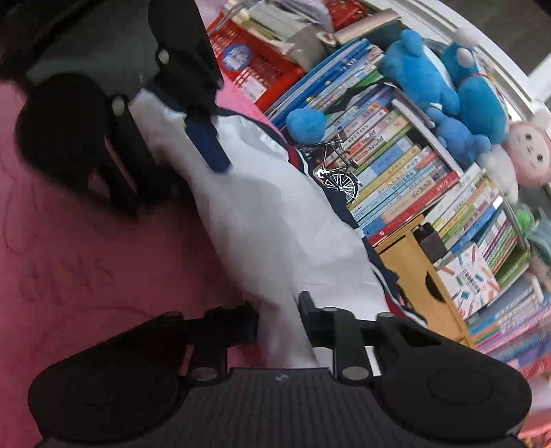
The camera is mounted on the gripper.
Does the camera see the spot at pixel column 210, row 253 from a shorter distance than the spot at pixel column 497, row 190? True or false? true
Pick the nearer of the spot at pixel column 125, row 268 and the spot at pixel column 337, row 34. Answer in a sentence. That would be the spot at pixel column 125, row 268.
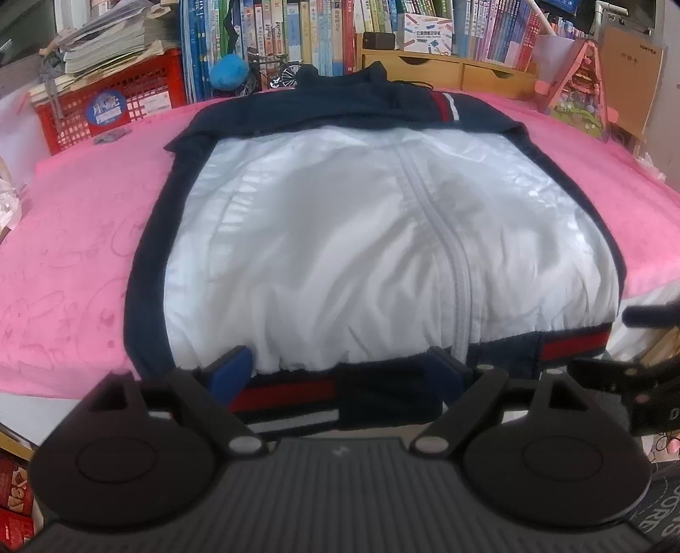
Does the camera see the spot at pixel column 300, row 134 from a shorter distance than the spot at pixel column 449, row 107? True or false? true
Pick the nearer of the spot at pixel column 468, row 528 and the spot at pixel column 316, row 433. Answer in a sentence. That would be the spot at pixel column 468, row 528.
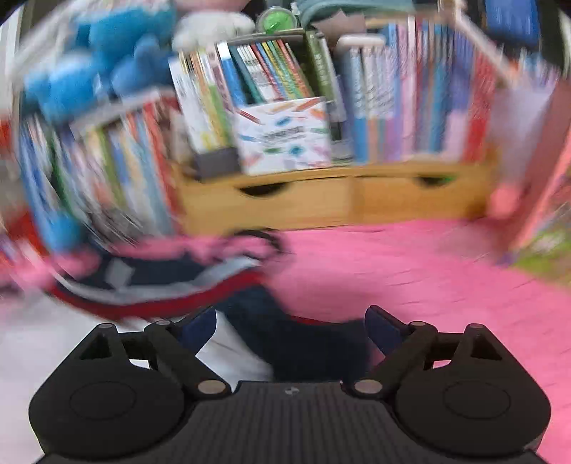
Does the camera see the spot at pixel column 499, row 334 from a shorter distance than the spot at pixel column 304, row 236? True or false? true
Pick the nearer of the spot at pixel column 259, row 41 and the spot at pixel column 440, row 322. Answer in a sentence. That would be the spot at pixel column 440, row 322.
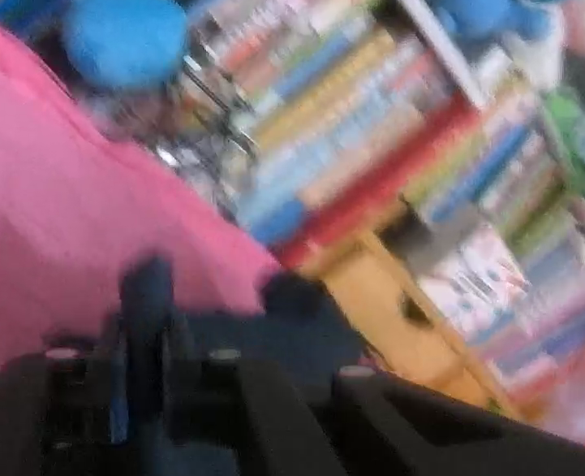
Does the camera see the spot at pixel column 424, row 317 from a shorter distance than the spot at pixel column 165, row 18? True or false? false
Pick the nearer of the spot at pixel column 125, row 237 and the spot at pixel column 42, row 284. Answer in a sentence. That would be the spot at pixel column 42, row 284.
